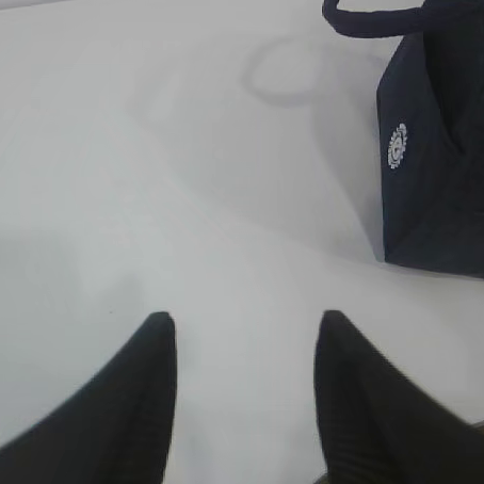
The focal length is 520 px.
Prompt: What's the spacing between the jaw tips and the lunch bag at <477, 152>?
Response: 20.0 centimeters

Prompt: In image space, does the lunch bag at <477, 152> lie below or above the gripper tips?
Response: above

